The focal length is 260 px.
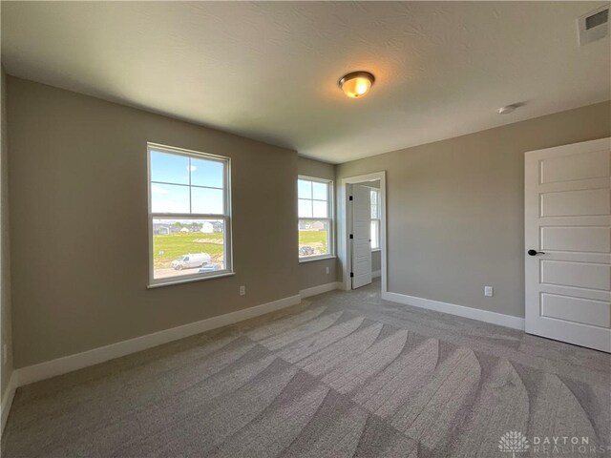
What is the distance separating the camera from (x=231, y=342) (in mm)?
2777

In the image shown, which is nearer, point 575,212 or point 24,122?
point 24,122

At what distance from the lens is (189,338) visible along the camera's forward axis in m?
2.88

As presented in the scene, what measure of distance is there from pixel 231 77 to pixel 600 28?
8.08ft

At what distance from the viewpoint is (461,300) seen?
3.49 meters

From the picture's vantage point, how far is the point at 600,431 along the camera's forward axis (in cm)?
152

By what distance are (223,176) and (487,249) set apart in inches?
139

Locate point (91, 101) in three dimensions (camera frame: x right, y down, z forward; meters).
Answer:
(-1.97, -1.17, 2.35)

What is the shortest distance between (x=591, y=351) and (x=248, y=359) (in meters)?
3.31

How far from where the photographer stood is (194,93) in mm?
2311

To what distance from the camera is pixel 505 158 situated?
10.2 ft

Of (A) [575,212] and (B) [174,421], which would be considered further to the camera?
(A) [575,212]

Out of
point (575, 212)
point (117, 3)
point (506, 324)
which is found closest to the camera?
point (117, 3)

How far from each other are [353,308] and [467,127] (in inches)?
112

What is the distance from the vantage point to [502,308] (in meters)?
3.16

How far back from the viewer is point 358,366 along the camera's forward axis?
2260 mm

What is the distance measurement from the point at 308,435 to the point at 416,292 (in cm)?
295

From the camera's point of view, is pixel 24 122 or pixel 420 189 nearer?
pixel 24 122

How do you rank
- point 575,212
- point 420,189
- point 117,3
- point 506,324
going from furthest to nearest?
point 420,189
point 506,324
point 575,212
point 117,3

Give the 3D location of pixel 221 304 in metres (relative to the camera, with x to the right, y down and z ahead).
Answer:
(-1.06, 0.96, 3.24)

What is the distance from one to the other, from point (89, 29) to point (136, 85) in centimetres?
64

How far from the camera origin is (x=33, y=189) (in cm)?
209

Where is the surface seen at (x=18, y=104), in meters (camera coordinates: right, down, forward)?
(-2.28, -0.99, 2.03)
